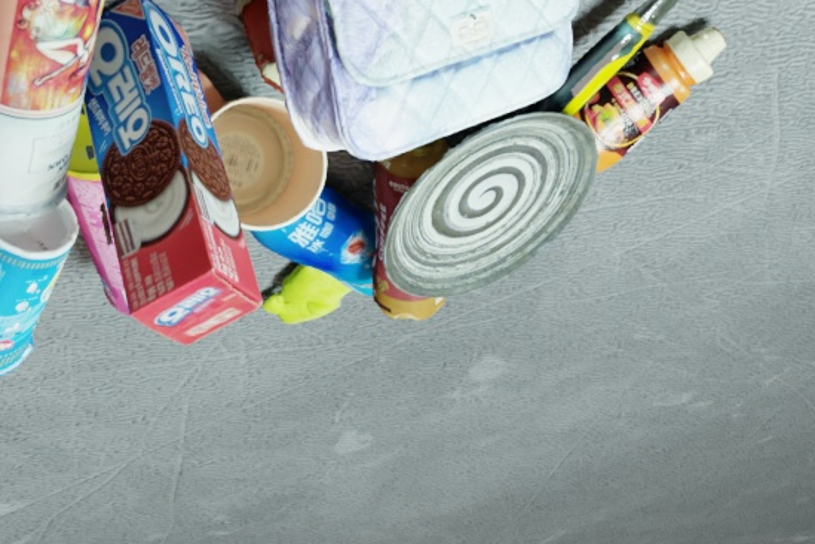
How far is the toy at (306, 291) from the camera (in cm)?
116.5
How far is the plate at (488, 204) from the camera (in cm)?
97.7
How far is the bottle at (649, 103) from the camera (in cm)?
103.6
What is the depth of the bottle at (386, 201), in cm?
101.5
